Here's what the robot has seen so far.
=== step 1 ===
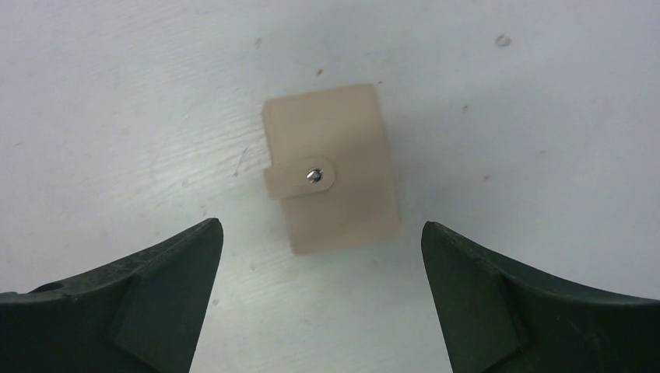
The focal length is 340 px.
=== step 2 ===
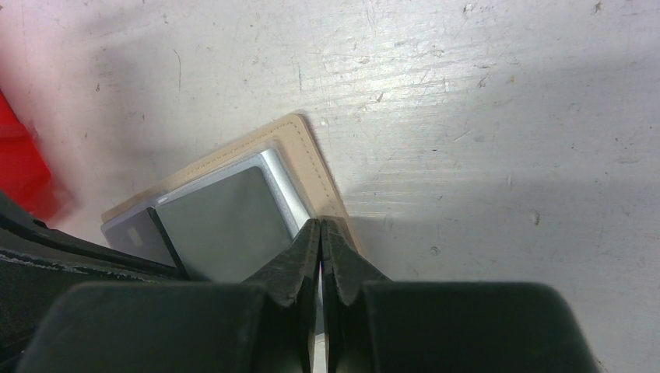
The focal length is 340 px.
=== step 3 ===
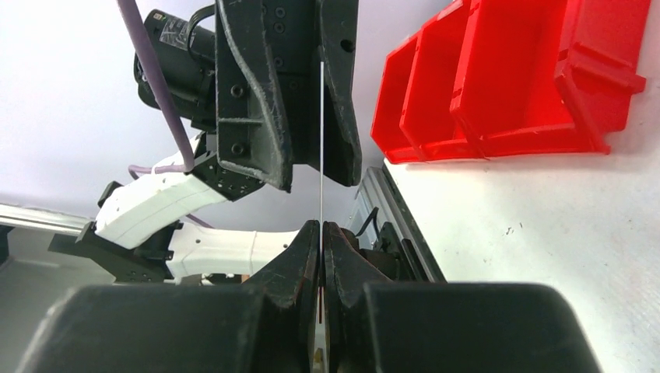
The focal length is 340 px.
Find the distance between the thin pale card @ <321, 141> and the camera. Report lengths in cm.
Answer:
Looks like 14.9 centimetres.
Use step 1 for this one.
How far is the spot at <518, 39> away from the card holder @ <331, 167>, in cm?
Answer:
About 16.2 centimetres apart.
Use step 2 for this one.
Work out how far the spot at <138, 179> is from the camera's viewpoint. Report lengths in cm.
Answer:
Maybe 19.8 centimetres.
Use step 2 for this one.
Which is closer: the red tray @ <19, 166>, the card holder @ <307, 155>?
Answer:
I'd say the card holder.
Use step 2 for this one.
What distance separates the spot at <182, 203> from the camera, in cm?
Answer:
Somewhere near 17.6 centimetres.
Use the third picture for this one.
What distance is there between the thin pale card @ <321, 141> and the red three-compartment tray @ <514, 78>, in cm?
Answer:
That's roughly 28.9 centimetres.
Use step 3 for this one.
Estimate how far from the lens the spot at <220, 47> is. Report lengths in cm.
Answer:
About 16.8 centimetres.
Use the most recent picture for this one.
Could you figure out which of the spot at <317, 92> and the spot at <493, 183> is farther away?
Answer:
I'd go with the spot at <493, 183>.
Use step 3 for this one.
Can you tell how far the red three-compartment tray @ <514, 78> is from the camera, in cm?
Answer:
Close to 34.3 centimetres.
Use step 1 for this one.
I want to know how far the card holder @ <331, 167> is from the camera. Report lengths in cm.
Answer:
Depth: 24.0 centimetres.
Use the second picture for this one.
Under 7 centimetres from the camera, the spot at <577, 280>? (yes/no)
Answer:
No.
